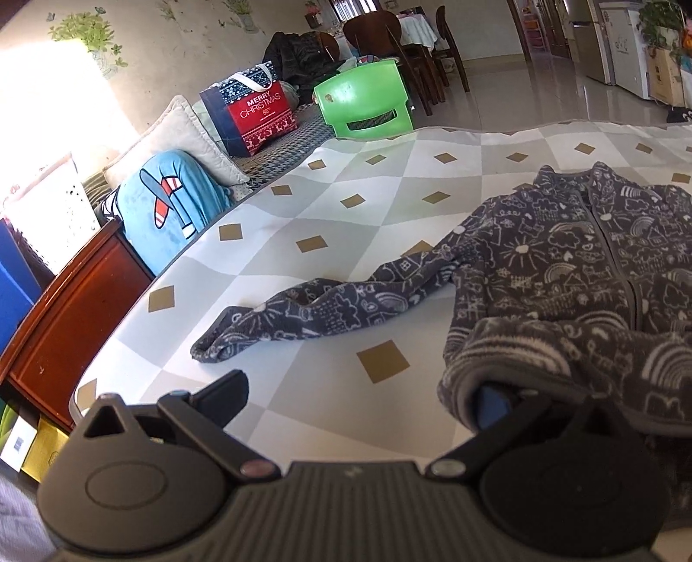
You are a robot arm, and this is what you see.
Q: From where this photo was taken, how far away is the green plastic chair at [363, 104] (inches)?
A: About 35 inches
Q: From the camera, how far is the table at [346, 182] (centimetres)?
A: About 73 centimetres
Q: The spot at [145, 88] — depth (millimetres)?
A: About 995 millimetres
